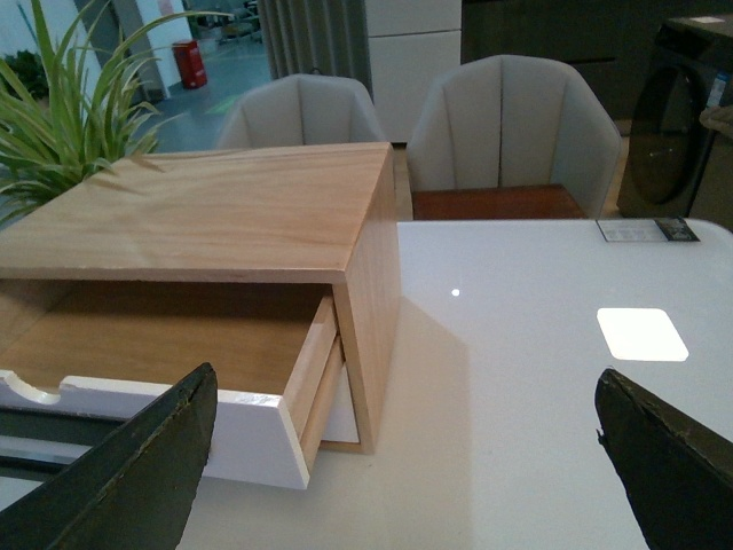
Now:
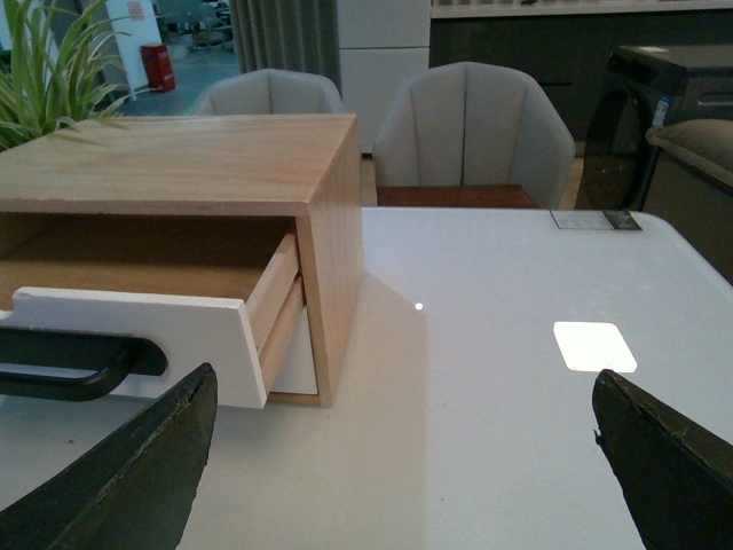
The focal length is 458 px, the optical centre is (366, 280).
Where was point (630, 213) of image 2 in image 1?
[685, 221]
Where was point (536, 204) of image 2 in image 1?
[580, 206]
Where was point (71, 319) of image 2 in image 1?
[115, 410]
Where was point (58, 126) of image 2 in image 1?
[96, 169]
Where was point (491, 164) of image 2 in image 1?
[531, 162]
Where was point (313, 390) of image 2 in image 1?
[355, 439]
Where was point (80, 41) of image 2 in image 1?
[113, 76]
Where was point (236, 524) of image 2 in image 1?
out of view
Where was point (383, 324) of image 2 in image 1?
[423, 357]
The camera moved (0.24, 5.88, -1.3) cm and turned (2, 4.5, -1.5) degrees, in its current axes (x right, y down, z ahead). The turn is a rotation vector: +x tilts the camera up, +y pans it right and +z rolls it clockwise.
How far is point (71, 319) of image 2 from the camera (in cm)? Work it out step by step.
Same point in image 1: (115, 410)
Lens distortion: small
Without the rotation = (115, 410) rotated by (-2, -4.5, 1.5) degrees = (59, 427)
Disparity in y = 427 - 319 = 108 px
Pixels from centre = 427 - 280 = 147 px
Depth = (focal length * move down - pixels from centre * move ahead) / disparity = (458 * 5.88 - 147 * (-1.3)) / 108 = (2693.04 - (-191.1)) / 108 = 2884.14 / 108 = 26.7 cm
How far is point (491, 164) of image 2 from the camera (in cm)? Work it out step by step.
Same point in image 1: (531, 162)
Lens distortion: small
Without the rotation = (531, 162) rotated by (-2, -4.5, 1.5) degrees = (493, 185)
Disparity in y = 185 - 164 = 21 px
Pixels from centre = 185 - 280 = -95 px
Depth = (focal length * move down - pixels from centre * move ahead) / disparity = (458 * 5.88 - (-95) * (-1.3)) / 21 = (2693.04 - 123.5) / 21 = 2569.54 / 21 = 122.4 cm
